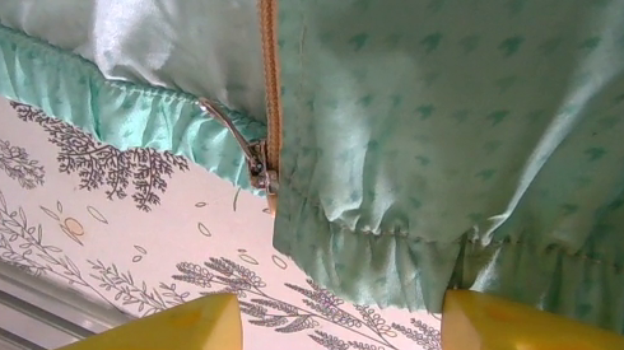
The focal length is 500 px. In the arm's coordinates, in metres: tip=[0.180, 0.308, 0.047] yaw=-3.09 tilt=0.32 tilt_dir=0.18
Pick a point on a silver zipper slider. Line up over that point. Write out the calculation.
Silver zipper slider: pixel (262, 178)
Going straight down, the gripper lands at: (344, 310)
Gap right in the picture: about -0.029 m
Gap up in the picture: about 0.008 m
Picture right, in the arm's axes = (cos(yaw), sin(yaw)) = (cos(-3.09), sin(-3.09)) = (-0.999, -0.052)
Picture up, in the arm's axes = (-sin(yaw), cos(yaw)) = (0.052, -0.999)
Move = gap right * picture right + gap up * picture up = -0.029 * (-0.999, -0.052) + 0.008 * (0.052, -0.999) = (0.029, -0.006) m
Goal = tip + move = (0.180, 0.308) + (0.029, -0.006) = (0.209, 0.302) m
Distance to move = sqrt(0.029^2 + (-0.006)^2) = 0.030 m
Lined up to begin with (within 0.02 m)? 0.030 >= 0.02, so no
